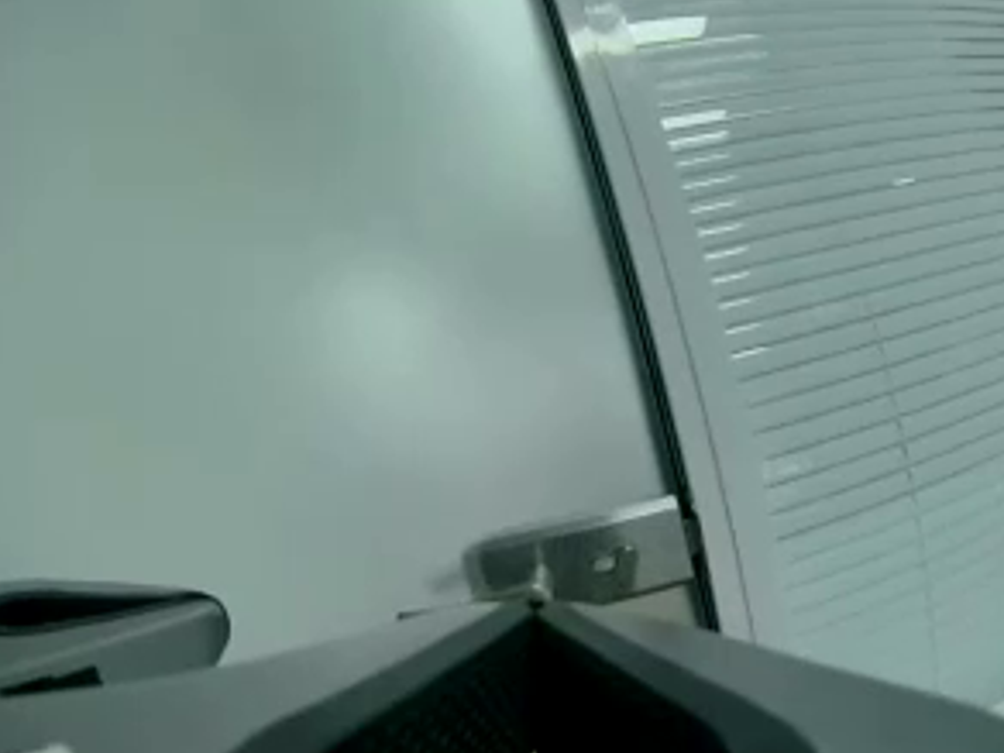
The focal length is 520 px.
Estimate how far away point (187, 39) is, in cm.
44.3
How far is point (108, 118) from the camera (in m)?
0.437
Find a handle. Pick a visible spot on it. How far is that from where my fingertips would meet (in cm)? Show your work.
Where the fingertips would meet: pixel (504, 595), depth ≈ 10.7 cm
Handle: pixel (586, 551), depth ≈ 36.9 cm
Forward = object depth − fingertip depth = 36.9 − 10.7 = 26.2 cm
Right of the fingertips ≈ 4.3 cm
Down from the fingertips ≈ 9.6 cm
Distance = √(forward² + right² + down²) = √(26.2² + 4.3² + 9.6²) = 28.2 cm
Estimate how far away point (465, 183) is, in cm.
41.9
